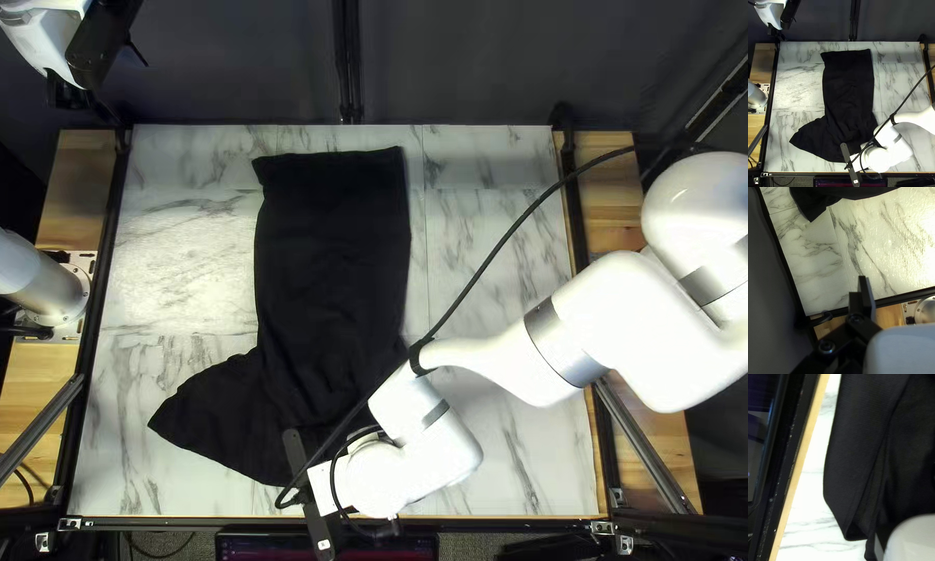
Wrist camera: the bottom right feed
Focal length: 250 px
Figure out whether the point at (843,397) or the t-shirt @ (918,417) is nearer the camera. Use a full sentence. Between the t-shirt @ (918,417) and the point at (843,397), the one that comes first in depth is the point at (843,397).
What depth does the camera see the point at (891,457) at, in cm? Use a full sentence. The point at (891,457) appears at a camera distance of 18.3cm.
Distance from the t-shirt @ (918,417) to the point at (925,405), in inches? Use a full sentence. From the point at (925,405) to the t-shirt @ (918,417) it is 0.4in.
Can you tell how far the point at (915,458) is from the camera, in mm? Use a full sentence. The point at (915,458) sits 183mm from the camera.
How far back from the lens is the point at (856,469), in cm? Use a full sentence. The point at (856,469) lies at roughly 16.4cm from the camera.
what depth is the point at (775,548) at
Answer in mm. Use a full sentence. Measured from the camera, the point at (775,548) is 265mm away.
